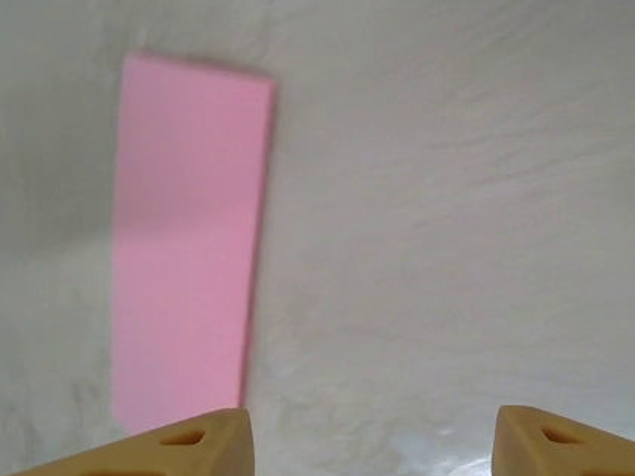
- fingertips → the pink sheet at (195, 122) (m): 0.20
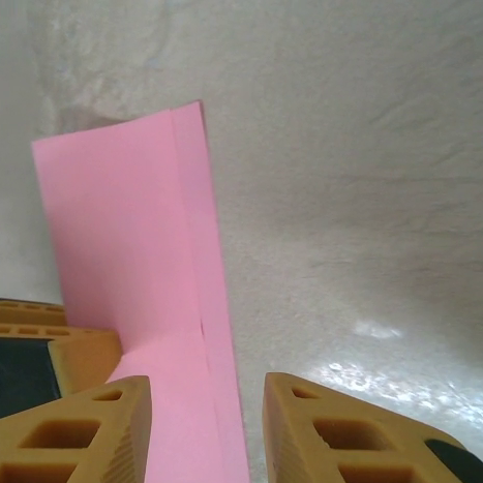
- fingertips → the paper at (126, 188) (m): 0.11
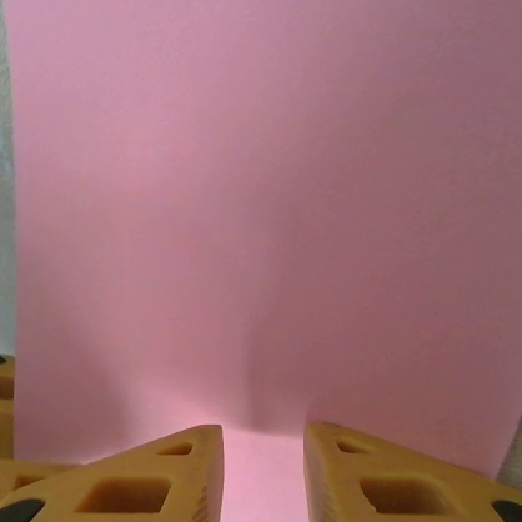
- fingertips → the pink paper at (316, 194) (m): 0.05
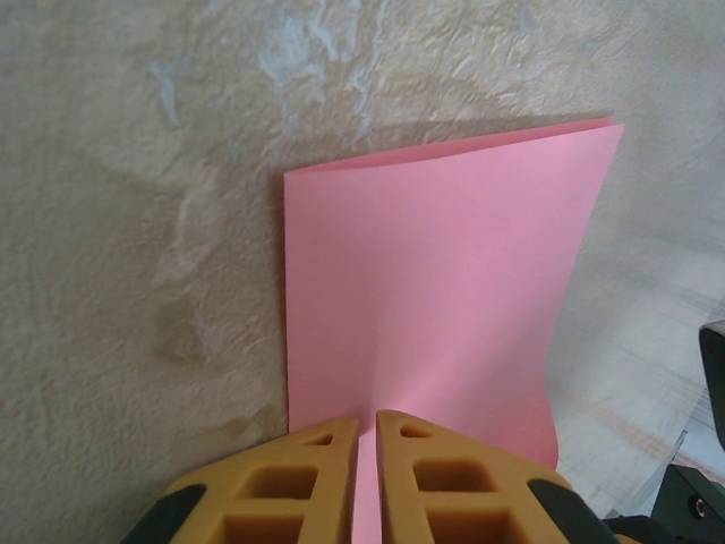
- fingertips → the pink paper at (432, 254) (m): 0.04
